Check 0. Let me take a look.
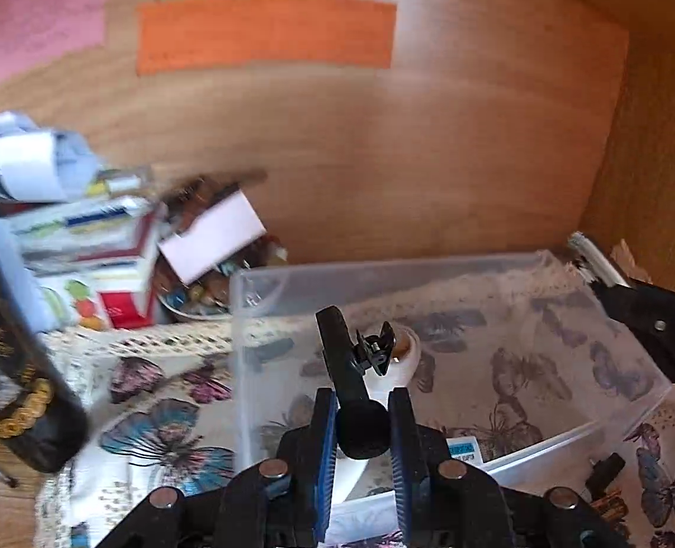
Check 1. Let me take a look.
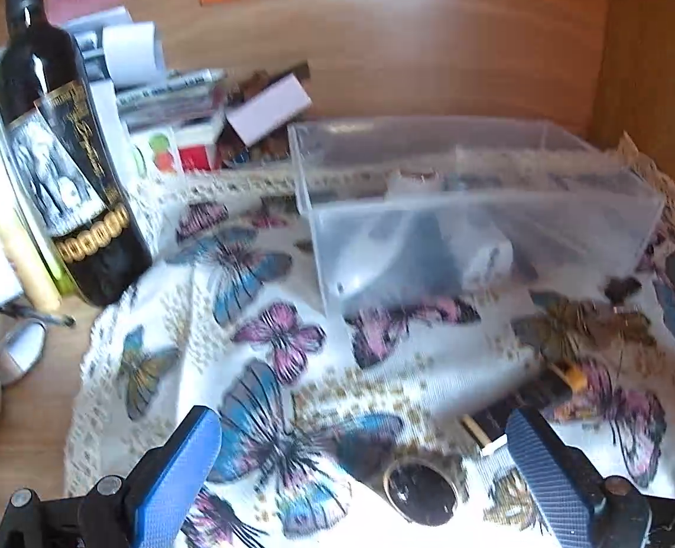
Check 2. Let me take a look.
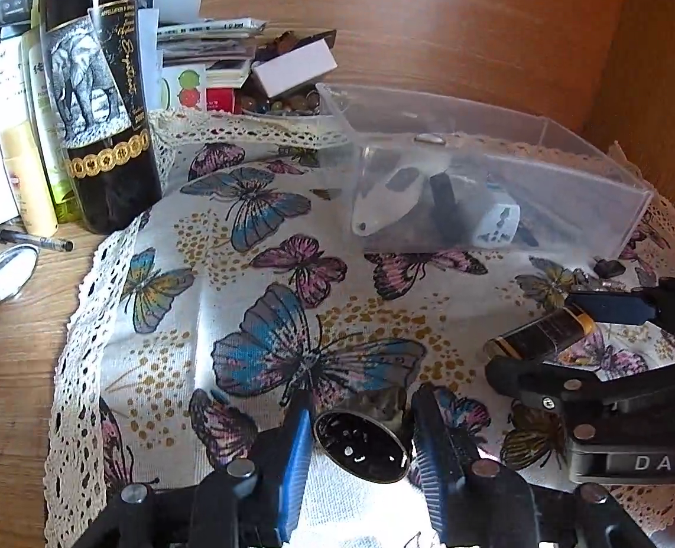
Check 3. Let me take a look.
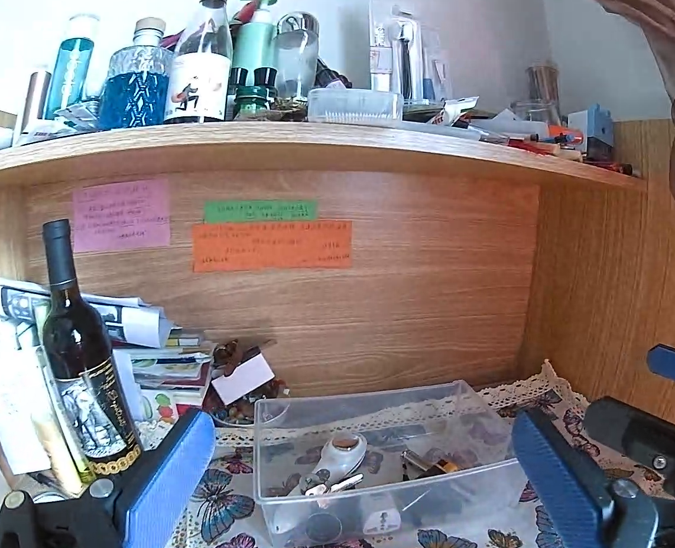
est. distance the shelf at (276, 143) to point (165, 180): 0.247 m
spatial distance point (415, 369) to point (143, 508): 0.519 m
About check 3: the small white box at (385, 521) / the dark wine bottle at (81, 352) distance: 0.306 m
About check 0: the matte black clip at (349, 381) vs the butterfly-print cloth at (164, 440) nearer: the matte black clip
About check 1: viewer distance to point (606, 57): 0.347 m
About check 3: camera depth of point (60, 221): 0.244 m
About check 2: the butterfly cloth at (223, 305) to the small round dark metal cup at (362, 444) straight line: 0.102 m
